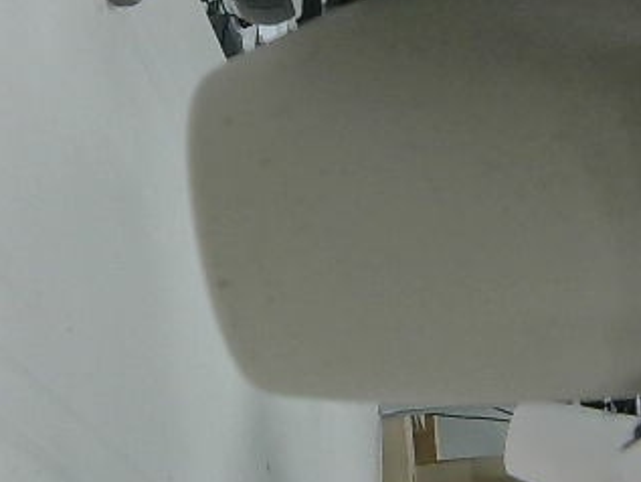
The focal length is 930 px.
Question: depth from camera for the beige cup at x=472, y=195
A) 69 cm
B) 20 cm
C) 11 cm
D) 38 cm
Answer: C)

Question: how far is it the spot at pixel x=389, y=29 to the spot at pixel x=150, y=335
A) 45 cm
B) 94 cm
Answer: A)

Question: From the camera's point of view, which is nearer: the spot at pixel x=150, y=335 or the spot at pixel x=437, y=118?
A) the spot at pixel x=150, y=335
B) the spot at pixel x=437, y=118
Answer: B)

